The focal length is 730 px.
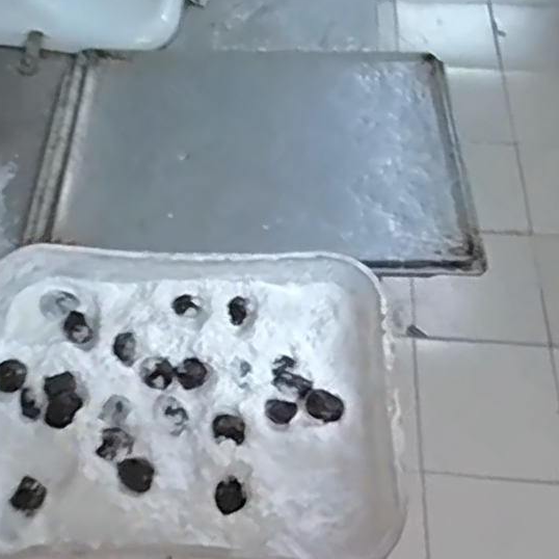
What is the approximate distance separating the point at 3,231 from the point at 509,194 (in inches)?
53.33

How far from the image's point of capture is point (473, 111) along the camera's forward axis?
1.94 m

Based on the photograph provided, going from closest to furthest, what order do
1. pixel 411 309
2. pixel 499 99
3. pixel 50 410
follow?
pixel 50 410
pixel 411 309
pixel 499 99

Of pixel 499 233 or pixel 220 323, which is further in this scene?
pixel 499 233

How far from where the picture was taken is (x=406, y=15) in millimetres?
2218

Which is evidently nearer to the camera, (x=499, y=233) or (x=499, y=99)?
(x=499, y=233)

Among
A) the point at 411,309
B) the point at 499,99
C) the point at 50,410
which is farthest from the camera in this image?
the point at 499,99

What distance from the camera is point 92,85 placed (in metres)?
0.90

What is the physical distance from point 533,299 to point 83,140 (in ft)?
3.92

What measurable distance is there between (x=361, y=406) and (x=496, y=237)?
118.7 cm

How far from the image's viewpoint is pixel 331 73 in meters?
0.95

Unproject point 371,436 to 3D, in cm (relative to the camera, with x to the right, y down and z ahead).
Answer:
(8.1, 14.0, 68.1)

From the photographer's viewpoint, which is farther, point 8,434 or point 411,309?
point 411,309

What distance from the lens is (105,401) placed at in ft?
2.20

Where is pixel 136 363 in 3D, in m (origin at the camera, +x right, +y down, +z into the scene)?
(-0.139, 0.079, 0.704)

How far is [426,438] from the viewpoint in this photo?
5.058 ft

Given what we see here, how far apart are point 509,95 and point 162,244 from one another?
59.42 inches

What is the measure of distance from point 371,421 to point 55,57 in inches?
24.94

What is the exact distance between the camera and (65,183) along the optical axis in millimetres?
823

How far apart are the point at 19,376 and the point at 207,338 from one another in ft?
0.60

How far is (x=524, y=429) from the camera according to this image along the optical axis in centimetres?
156.0

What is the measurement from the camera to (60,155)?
84.5 centimetres

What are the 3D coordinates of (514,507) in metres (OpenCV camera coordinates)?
(0.452, 0.436, 1.490)
